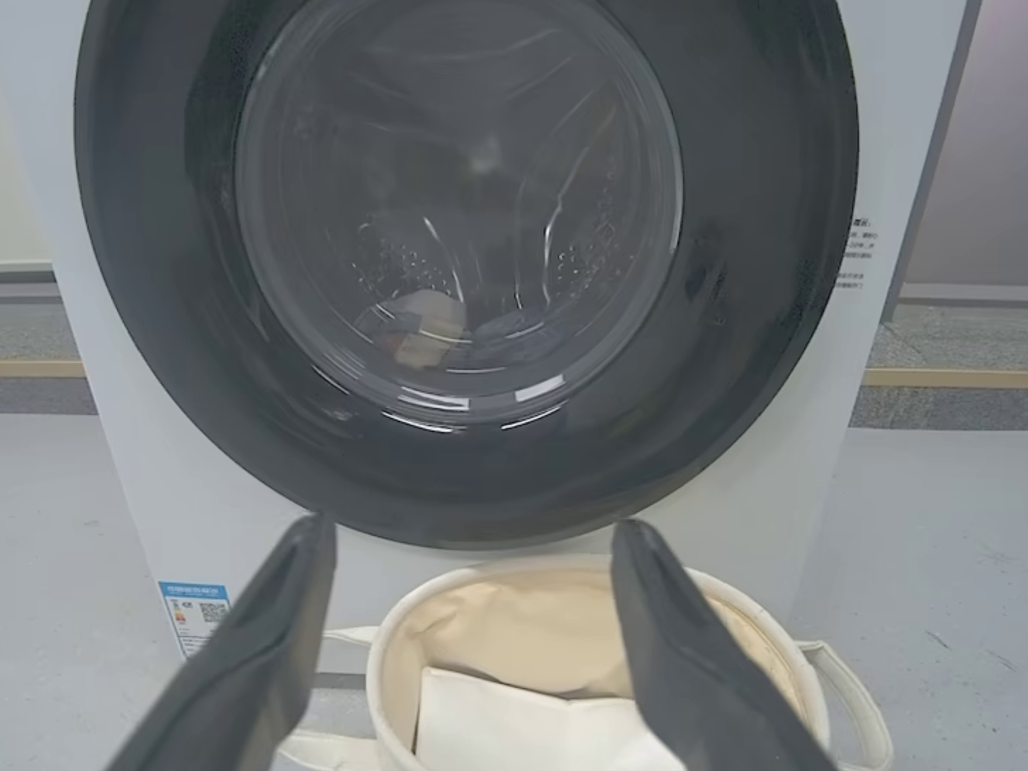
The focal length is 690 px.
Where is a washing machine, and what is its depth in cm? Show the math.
Position in the image: (478, 215)
Endpoints: (68, 312), (880, 312)
Apparent size = 880 - 68 = 812 px
Physical size ~ 58.5 cm
Depth = focal length * physical size / apparent size = 690 * 58.5 / 812 = 49.7 cm
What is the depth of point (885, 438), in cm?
112.0
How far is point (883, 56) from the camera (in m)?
0.39
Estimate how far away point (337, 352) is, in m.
0.54
